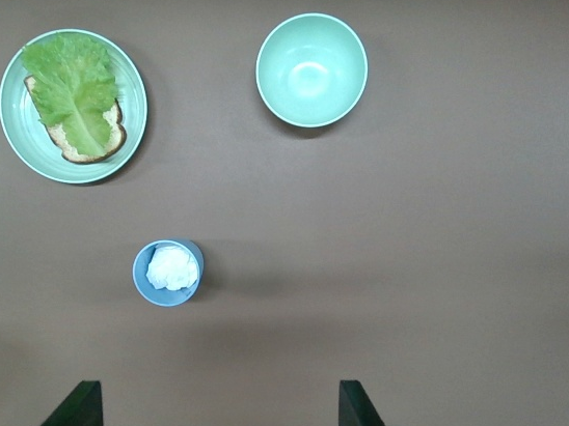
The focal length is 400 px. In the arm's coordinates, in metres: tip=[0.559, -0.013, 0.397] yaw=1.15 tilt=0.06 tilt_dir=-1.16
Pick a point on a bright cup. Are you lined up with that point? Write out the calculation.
Bright cup: at (164, 297)
Where the gripper would land: (252, 243)
Error right in the picture: about -0.108 m
Error up in the picture: about -0.056 m
Picture right, in the arm's axes = (cos(yaw), sin(yaw)) = (cos(1.15), sin(1.15)) = (0.408, 0.913)
Picture up, in the arm's axes = (-sin(yaw), cos(yaw)) = (-0.913, 0.408)
Move = error right * picture right + error up * picture up = -0.108 * (0.408, 0.913) + (-0.056) * (-0.913, 0.408) = (0.007, -0.121) m
Target = tip + move = (0.559, -0.013) + (0.007, -0.121) = (0.566, -0.134) m
Length of the move = sqrt(0.007^2 + (-0.121)^2) = 0.121 m
Lined up (within 0.02 m)? 0.121 >= 0.02, so no
